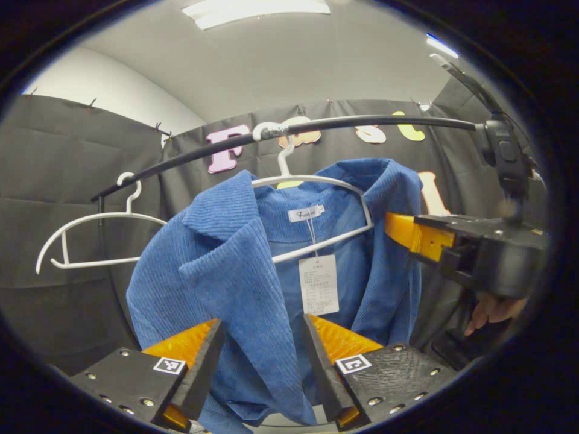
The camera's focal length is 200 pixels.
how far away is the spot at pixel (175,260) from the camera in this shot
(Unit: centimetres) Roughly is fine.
14 centimetres
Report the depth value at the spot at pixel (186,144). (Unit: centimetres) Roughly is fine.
116 centimetres
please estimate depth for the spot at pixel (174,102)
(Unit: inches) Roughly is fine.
69 inches
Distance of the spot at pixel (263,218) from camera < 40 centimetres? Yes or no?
yes
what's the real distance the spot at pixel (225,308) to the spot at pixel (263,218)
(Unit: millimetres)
134 millimetres
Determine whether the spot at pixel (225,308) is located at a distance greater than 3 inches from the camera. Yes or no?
yes
